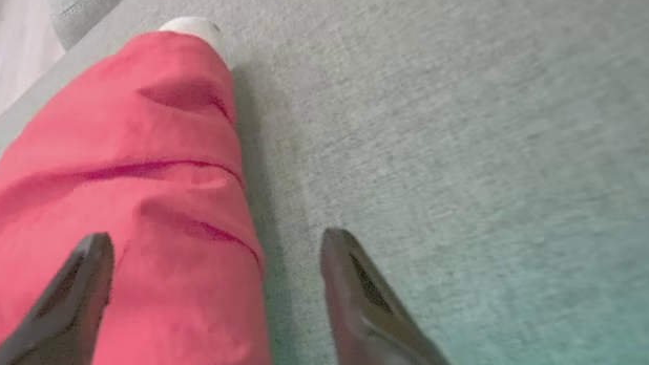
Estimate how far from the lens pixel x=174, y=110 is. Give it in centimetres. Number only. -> 14.9
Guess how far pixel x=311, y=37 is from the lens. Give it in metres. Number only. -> 0.186
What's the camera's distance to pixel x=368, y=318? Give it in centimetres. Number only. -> 8.8
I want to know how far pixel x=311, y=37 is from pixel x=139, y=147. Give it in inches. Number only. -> 3.0
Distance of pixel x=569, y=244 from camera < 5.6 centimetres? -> No
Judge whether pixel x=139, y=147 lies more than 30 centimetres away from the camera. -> No
